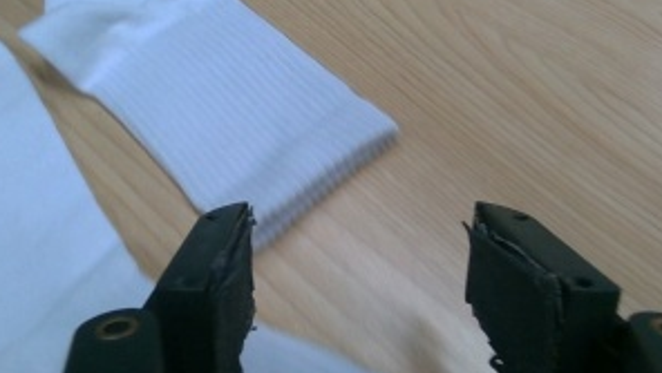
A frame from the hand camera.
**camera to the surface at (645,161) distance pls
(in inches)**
It's roughly 6.6in from the lens.

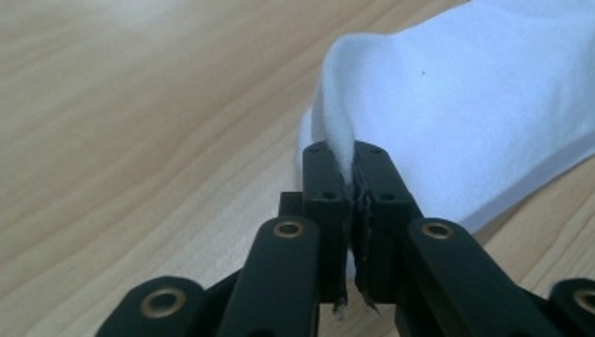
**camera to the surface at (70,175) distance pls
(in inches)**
It's roughly 6.5in from the lens.

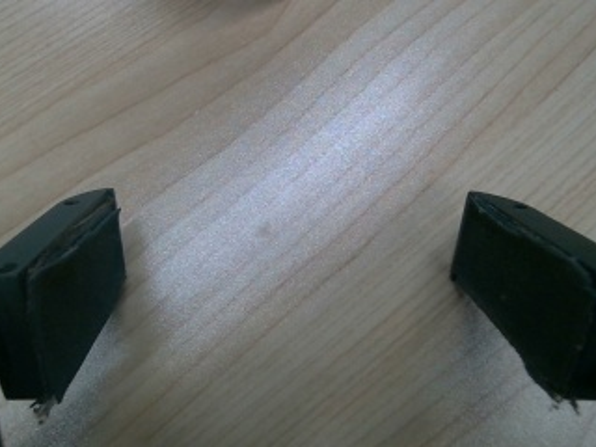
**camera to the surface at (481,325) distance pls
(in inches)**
It's roughly 4.1in from the lens.

